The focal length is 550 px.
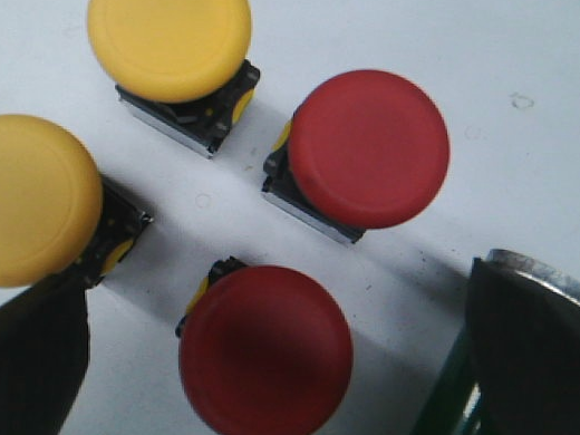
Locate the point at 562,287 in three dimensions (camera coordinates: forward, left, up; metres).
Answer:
(0.133, -0.064, -0.016)

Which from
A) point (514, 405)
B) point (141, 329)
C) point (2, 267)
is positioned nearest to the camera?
point (514, 405)

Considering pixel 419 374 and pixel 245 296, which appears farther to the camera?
pixel 419 374

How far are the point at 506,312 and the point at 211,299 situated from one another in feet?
0.198

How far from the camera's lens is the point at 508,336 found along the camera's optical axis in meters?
0.093

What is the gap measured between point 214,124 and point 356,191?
5.6 cm

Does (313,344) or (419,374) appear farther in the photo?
(419,374)

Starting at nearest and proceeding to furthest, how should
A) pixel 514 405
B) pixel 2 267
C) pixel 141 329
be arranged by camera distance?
pixel 514 405 < pixel 2 267 < pixel 141 329

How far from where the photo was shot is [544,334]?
0.084 meters

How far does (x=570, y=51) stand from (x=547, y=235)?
0.074 metres

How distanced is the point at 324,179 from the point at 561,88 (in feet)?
0.454

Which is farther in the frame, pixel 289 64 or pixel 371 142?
pixel 289 64

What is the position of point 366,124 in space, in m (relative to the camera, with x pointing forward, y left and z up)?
(0.127, -0.018, 0.022)

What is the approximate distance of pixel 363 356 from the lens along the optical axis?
7.82 inches

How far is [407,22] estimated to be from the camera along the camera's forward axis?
0.210m

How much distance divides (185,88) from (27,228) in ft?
0.152

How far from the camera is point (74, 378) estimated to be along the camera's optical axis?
96 mm

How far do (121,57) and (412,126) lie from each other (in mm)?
70

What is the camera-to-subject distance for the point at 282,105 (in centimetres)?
20.2

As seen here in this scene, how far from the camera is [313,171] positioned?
126 millimetres

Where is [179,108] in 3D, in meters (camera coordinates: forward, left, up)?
(0.152, 0.031, 0.031)

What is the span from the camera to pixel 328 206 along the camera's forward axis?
4.98 inches

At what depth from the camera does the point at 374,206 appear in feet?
0.415
